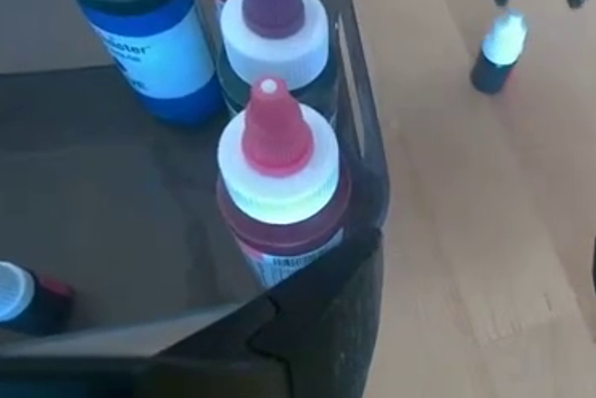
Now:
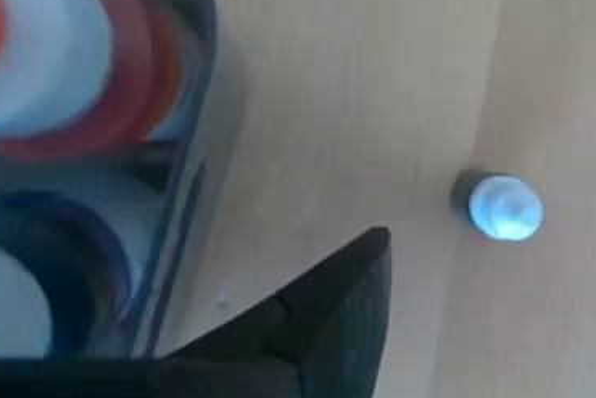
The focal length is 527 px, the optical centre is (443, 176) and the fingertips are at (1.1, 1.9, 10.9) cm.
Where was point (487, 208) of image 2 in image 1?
[492, 43]
